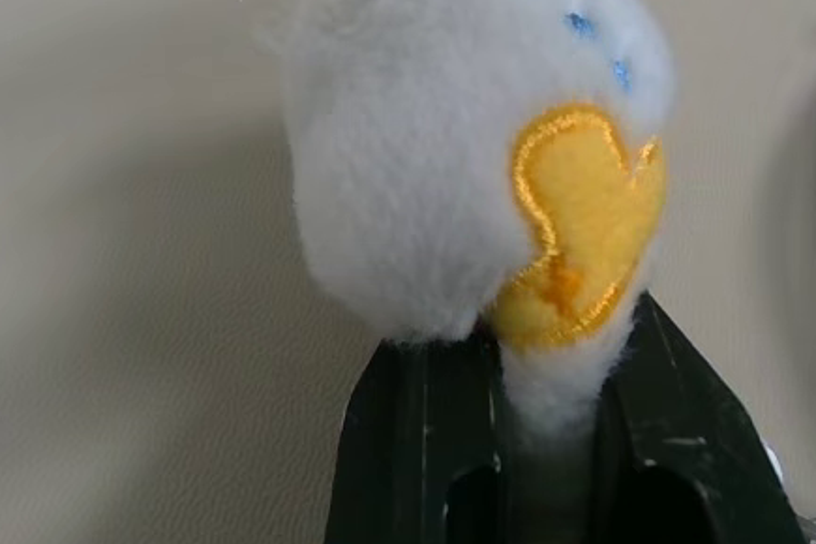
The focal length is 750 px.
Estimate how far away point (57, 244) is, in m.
0.112
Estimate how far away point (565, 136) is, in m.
0.066
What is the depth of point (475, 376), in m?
0.067
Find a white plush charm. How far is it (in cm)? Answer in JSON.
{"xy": [479, 81], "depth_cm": 6.6}
